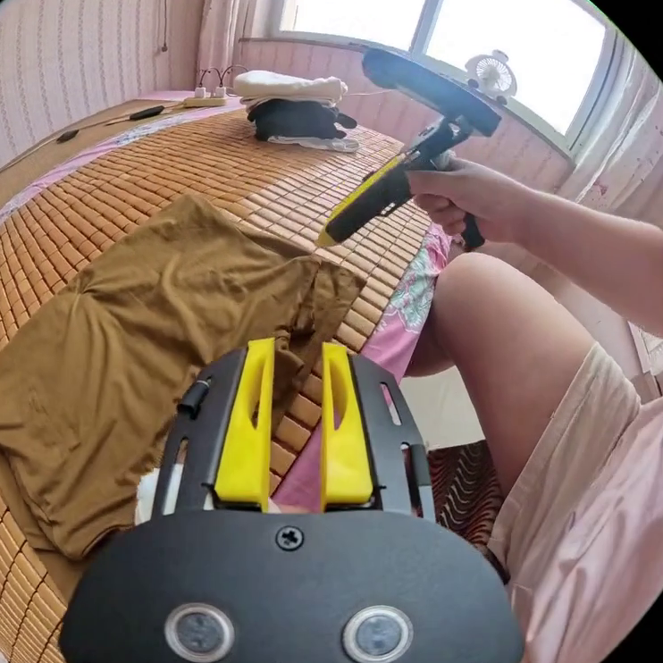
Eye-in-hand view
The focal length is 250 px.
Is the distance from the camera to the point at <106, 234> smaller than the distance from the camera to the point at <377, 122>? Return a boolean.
True
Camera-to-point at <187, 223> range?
Roughly 11.2 inches from the viewpoint.
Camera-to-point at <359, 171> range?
Maybe 21.2 inches.
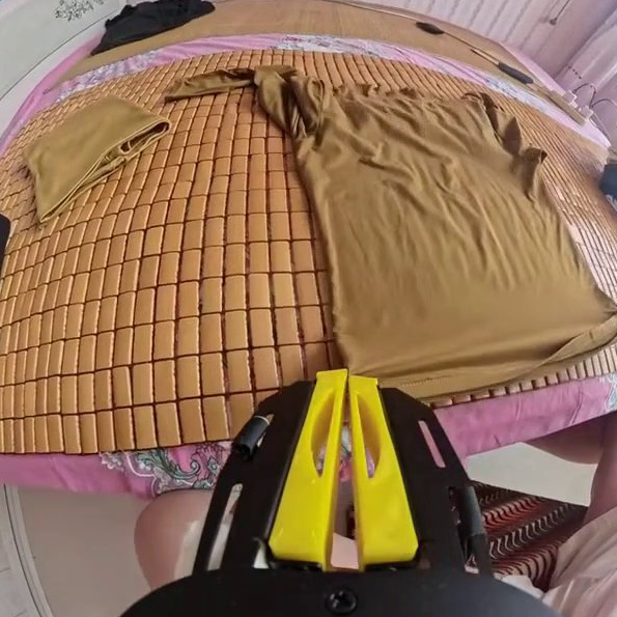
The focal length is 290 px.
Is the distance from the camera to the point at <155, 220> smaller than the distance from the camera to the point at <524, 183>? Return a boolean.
True
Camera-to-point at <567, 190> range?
Roughly 18.7 inches from the viewpoint.
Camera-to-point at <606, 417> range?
Maybe 13.1 inches.
